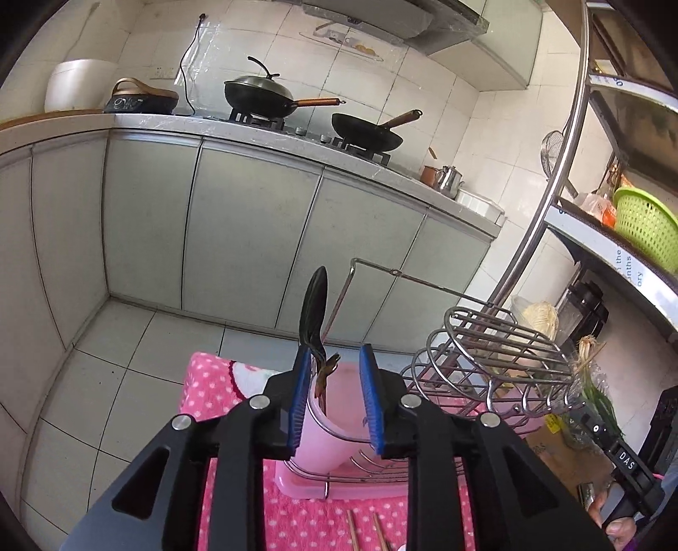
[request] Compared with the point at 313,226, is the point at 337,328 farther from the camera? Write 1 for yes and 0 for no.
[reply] 1
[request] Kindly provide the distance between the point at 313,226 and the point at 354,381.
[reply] 0.716 meters
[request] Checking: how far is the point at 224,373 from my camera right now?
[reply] 0.308 meters
